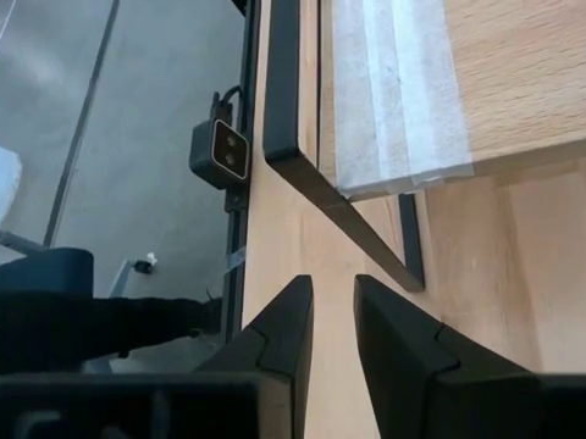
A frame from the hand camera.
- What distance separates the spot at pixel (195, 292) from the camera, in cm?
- roughly 150.0 cm
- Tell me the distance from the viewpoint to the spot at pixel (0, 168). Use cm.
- roughly 250.7 cm
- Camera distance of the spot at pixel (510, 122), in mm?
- roughly 108 mm
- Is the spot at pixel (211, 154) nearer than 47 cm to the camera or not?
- yes
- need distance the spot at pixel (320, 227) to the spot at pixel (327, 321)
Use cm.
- roughly 7.4 cm
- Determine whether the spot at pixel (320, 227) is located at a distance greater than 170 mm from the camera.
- yes
